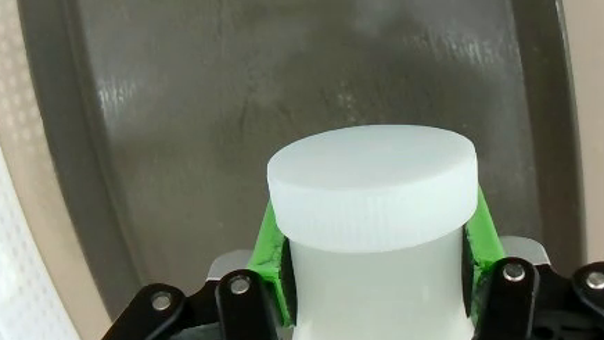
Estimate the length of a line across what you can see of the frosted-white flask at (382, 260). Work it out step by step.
True span ≈ 4.2 cm
Edges: (294, 267), (461, 255)
Span in the image = √((461 − 294)² + (267 − 255)²) = 167 px
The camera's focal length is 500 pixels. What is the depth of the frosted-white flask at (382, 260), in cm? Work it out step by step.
Depth = focal length × true span ÷ span in the image = 500 × 4.2 ÷ 167 = 12.6 cm
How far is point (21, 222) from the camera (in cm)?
28.0
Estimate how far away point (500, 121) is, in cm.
25.6
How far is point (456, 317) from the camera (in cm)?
12.4
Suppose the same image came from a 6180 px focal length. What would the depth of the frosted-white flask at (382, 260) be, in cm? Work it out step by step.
Depth = focal length × true span ÷ span in the image = 6180 × 4.2 ÷ 167 = 155.4 cm
